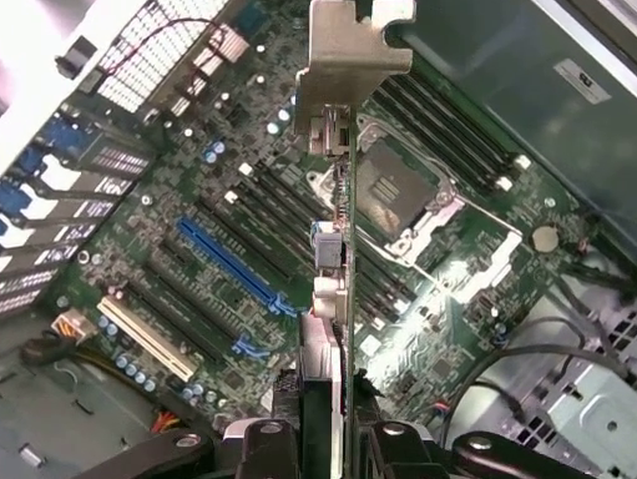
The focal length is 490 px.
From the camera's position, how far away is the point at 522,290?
37.4 centimetres

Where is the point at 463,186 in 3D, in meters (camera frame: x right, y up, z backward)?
(0.106, 0.039, -0.366)

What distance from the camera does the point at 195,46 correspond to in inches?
12.64

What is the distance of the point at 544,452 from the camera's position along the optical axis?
0.35 m

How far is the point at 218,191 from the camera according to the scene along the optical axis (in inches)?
14.20

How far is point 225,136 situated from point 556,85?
0.713ft

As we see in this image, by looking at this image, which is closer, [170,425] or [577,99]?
[577,99]

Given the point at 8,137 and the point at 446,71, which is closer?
the point at 8,137

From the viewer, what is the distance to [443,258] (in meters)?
0.37

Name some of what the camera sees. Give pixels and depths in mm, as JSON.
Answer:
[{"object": "gpu", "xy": [332, 348], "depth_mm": 141}]

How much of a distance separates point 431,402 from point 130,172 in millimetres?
277

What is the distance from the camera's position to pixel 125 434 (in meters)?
0.32

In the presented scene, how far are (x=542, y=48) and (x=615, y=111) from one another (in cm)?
4.9

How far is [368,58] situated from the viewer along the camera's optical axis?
0.367ft

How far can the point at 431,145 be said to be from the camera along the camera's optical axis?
0.36 meters

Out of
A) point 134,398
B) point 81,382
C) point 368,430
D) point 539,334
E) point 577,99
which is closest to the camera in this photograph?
point 368,430

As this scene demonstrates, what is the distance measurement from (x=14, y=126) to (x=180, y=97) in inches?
5.75

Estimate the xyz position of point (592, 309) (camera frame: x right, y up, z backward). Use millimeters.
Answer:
(218, -56, -396)
